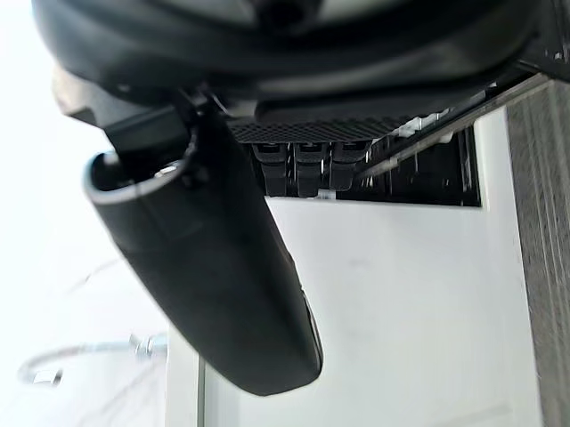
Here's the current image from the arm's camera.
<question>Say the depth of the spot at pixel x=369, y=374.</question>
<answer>Roughly 0.448 m from the viewpoint.</answer>
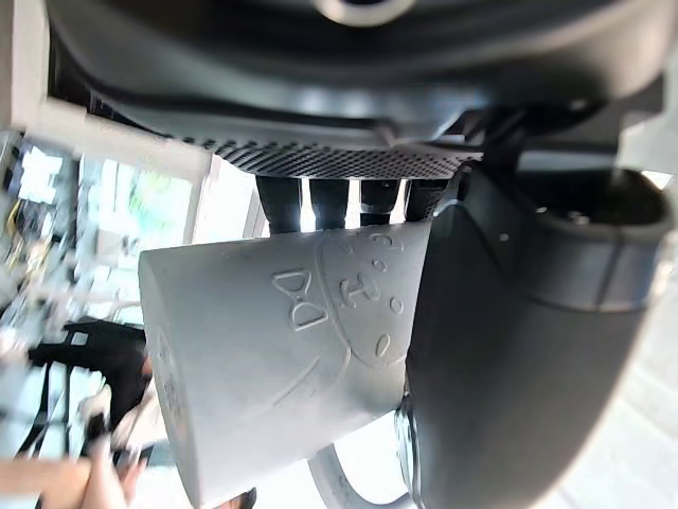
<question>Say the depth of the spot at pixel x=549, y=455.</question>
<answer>Roughly 0.060 m from the viewpoint.</answer>
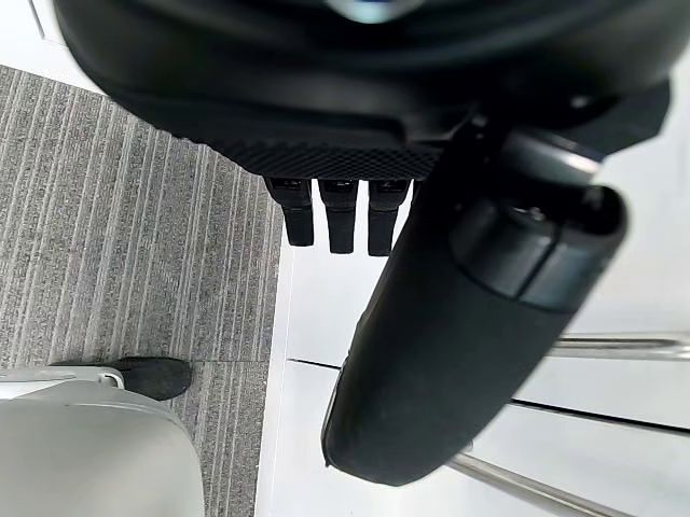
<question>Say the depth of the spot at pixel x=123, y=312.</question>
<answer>Roughly 0.522 m from the viewpoint.</answer>
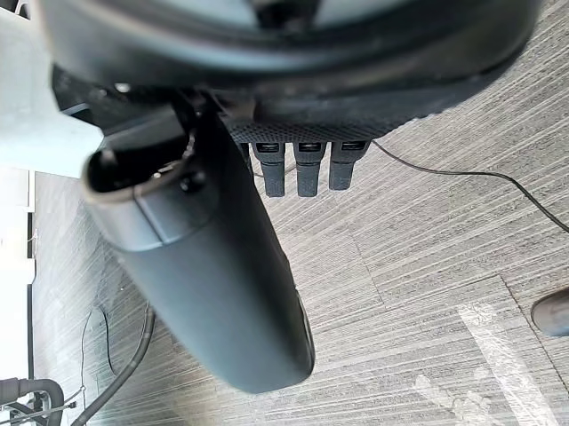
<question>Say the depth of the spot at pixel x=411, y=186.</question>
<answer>Roughly 0.616 m from the viewpoint.</answer>
